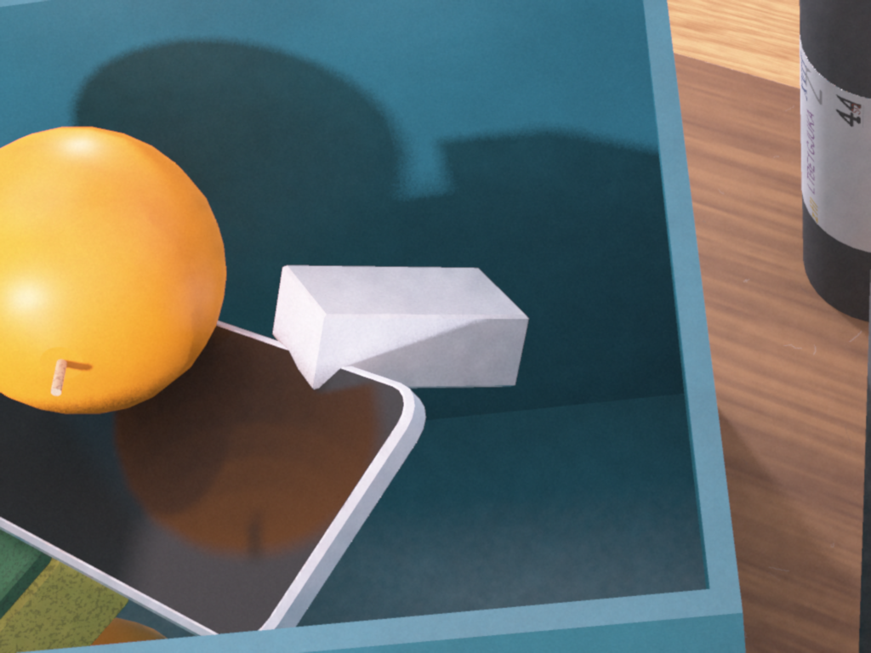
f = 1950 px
Q: depth check: the spot at 340,32 beyond the spot at 682,161?
Options: Yes | No
A: Yes
Q: depth check: the spot at 686,576 beyond the spot at 73,602?
Options: Yes | No
A: Yes
Q: depth check: the spot at 474,390 beyond the phone at pixel 211,483?
Options: No | Yes
A: Yes
Q: Looking at this photo, what's the depth of the block at pixel 401,325?
Options: 32.6 centimeters | 48.3 centimeters
A: 48.3 centimeters
Q: How far from the phone at pixel 211,483 is the block at pixel 401,325?
Options: 3.8 centimeters | 6.1 centimeters
A: 6.1 centimeters
Q: Can you estimate how far the spot at 682,161 is from the spot at 340,32?
Options: 11.9 centimeters | 21.7 centimeters
A: 11.9 centimeters
